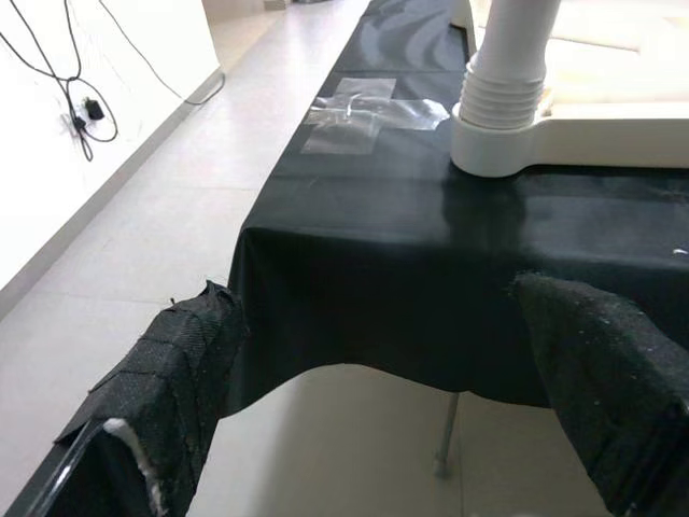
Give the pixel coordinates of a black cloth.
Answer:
(366, 292)

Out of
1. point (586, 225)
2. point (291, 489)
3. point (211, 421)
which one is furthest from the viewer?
point (291, 489)

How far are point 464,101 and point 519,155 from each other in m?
0.046

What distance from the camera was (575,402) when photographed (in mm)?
81

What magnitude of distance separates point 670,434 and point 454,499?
85.3 centimetres

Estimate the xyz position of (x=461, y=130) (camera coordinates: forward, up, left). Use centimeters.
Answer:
(26.4, 7.7, -6.8)

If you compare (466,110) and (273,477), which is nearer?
(466,110)

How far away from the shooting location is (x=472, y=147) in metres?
0.257

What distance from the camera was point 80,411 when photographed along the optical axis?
62 millimetres

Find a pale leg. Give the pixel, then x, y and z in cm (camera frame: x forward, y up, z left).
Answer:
(511,64), at (22.9, 10.2, -8.6)

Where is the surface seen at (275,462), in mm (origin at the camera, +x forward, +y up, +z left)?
(864, -408, 148)

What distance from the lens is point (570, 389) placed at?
0.083m

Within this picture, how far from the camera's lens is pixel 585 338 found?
7.8 cm

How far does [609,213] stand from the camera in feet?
0.751

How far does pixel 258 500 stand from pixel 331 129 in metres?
0.764

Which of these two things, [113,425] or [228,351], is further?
[228,351]

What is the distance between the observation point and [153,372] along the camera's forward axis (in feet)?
0.220

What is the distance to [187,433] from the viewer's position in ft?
0.240

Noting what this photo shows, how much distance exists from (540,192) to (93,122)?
65.79 inches
